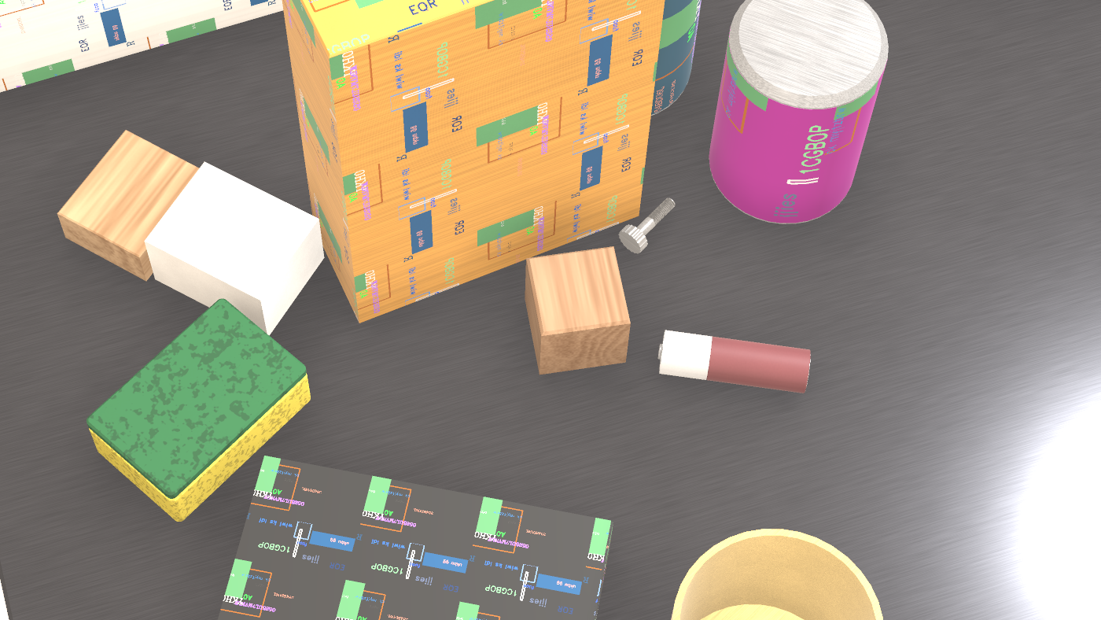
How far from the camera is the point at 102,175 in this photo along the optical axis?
3.351ft

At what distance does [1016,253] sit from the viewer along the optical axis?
1042mm

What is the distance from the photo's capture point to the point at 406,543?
92.5 centimetres

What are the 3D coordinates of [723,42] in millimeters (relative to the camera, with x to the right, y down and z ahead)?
(91, -140, 1099)

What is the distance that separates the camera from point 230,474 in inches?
38.16

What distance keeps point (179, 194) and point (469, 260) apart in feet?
0.466

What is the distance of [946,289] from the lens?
1031mm

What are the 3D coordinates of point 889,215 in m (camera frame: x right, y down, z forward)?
(0.170, -0.048, 1.051)

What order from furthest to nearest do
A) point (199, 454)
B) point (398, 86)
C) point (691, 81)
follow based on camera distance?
point (691, 81), point (199, 454), point (398, 86)

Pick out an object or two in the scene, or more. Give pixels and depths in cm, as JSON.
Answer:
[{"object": "sponge", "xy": [200, 409], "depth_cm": 95.2}, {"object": "can", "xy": [795, 105], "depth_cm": 95.3}]

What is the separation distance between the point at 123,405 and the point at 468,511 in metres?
0.165

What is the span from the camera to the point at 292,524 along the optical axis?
0.928 meters

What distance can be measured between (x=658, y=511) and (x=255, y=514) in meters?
0.185

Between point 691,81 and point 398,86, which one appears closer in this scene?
point 398,86

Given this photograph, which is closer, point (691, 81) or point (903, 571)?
point (903, 571)

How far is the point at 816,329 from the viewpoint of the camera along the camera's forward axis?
3.340 ft

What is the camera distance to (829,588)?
0.898 meters

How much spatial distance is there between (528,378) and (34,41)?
0.302m
